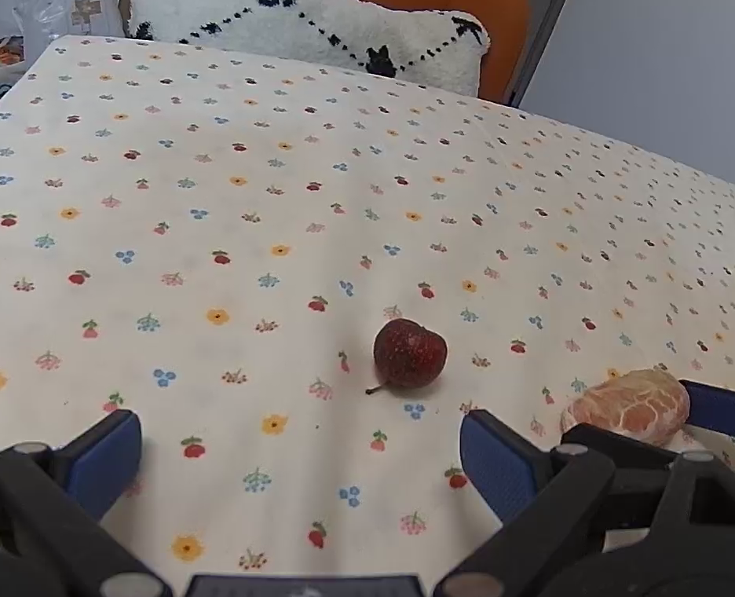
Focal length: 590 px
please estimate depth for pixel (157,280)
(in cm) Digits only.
20.8
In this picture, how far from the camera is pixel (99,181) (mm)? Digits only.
237
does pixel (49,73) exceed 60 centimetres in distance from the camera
no
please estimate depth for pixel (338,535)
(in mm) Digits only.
160
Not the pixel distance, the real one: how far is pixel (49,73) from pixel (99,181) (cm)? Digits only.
12.0
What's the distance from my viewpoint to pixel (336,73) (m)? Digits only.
0.401
